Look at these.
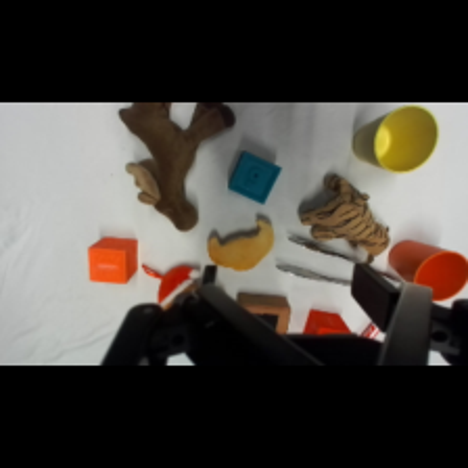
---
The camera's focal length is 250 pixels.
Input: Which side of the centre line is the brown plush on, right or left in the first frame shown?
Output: left
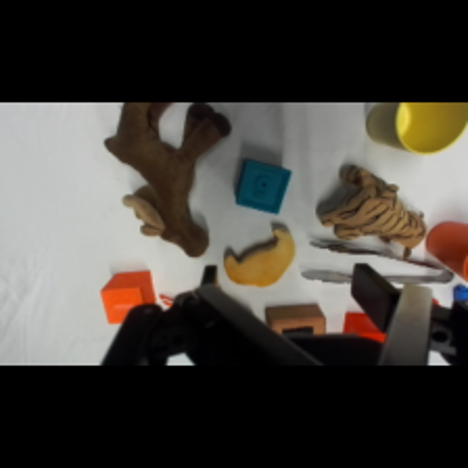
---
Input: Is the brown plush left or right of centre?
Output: right
